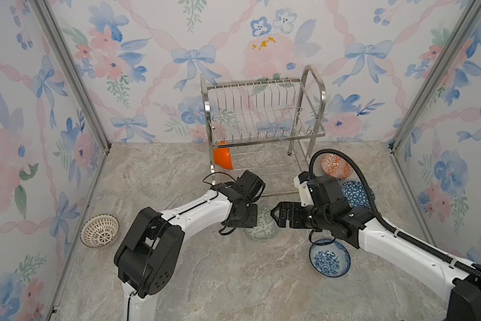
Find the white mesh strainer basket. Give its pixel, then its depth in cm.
(99, 230), 96.7 cm
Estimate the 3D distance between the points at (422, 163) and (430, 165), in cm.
4.1
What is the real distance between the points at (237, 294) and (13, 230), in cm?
59.8
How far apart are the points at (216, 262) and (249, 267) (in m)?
0.101
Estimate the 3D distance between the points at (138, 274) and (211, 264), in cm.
42.9
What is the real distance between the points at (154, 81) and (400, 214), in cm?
95.3
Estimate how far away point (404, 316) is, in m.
0.826
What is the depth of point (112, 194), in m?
1.079
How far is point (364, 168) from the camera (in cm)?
114.9
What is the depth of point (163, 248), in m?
0.505
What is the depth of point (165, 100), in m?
1.108
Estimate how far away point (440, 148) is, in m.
1.003
